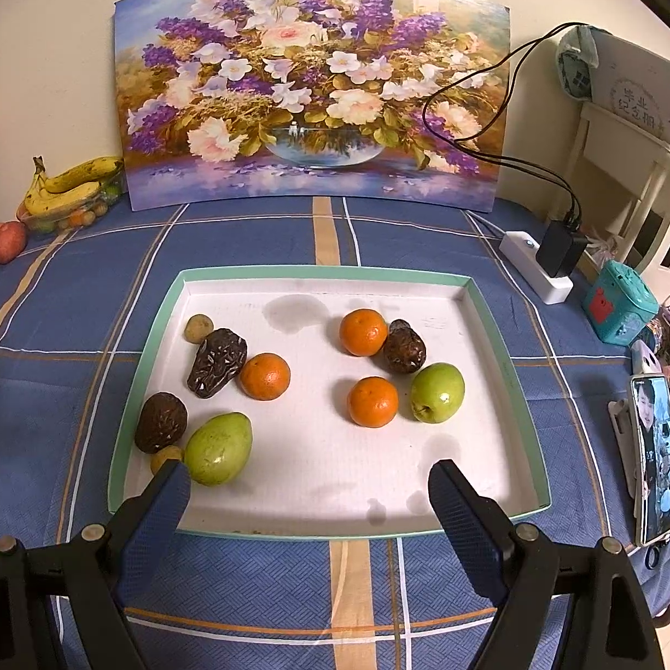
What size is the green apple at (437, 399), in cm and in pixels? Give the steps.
True size ≈ 4.3 cm
Edges: (437, 362), (437, 424)
Apparent size = 424 − 362 = 62 px
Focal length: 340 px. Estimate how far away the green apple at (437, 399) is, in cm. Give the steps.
Depth = focal length × true size / apparent size = 340 × 4.3 / 62 = 23.6 cm
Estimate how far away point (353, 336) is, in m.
0.259
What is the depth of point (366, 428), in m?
0.238
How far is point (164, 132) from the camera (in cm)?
36.5
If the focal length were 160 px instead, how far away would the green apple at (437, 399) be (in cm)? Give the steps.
Depth = focal length × true size / apparent size = 160 × 4.3 / 62 = 11.1 cm
